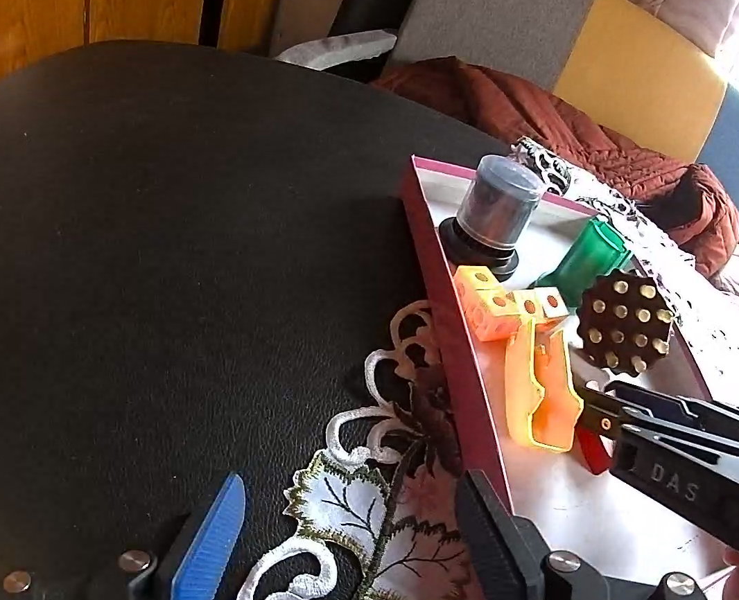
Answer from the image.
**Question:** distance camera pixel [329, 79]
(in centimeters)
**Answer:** 47.9 cm.

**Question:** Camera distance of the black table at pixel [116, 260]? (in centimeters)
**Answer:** 20.0 cm.

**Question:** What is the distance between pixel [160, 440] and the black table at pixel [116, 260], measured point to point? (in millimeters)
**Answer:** 110 mm.

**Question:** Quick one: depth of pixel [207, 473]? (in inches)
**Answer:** 5.5 in.

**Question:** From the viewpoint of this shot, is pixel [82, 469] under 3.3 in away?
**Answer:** No.

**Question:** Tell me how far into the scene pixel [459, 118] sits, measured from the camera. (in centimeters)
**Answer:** 68.9 cm.

